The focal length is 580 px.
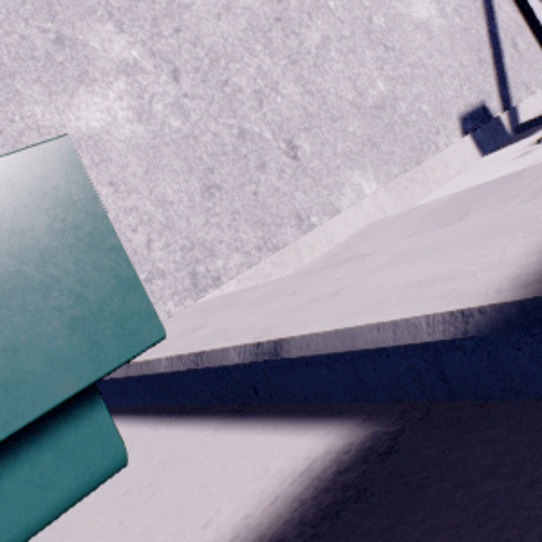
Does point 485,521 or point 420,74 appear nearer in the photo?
point 485,521

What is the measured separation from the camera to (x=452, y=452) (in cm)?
140

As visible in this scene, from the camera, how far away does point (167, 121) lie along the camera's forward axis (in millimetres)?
4316

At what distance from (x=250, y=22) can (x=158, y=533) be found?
457cm

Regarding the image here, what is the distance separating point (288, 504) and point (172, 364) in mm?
1247

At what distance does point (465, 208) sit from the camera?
3.93 meters

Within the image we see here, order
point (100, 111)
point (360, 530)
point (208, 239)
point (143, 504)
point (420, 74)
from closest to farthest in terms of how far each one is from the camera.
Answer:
point (360, 530) < point (143, 504) < point (100, 111) < point (208, 239) < point (420, 74)

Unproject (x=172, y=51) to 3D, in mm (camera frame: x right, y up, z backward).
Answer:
(-812, 1817, -4482)

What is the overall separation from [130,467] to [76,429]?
0.26m

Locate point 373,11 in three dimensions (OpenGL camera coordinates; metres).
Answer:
(1.11, 2.89, -6.29)

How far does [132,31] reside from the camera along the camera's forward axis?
4.28 metres

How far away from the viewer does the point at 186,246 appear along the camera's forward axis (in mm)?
4212

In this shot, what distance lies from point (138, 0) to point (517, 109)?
16.8 feet

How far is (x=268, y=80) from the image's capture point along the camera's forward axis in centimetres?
508

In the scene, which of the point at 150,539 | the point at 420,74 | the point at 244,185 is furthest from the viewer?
the point at 420,74

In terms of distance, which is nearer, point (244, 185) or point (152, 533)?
point (152, 533)

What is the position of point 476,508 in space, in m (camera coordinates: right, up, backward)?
(0.35, -0.41, -1.20)

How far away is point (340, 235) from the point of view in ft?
16.8

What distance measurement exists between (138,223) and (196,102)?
121 centimetres

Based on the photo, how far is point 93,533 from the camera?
1827mm

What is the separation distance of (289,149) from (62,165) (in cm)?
320

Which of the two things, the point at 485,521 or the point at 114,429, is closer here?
the point at 485,521

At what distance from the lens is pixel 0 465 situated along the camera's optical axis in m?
1.94
